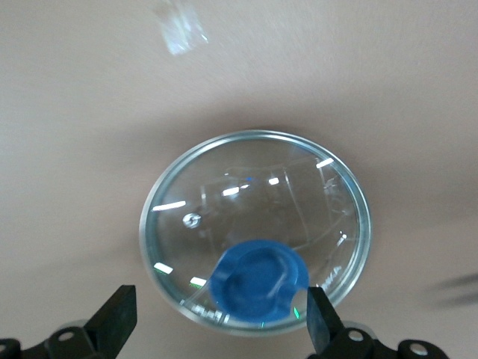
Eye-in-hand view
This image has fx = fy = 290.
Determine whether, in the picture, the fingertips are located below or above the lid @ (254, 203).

below

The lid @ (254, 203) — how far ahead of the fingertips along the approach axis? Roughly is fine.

0.06 m

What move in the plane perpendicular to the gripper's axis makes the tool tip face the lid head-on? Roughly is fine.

0.02 m to the right / 0.04 m up

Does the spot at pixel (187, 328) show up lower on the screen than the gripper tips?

yes

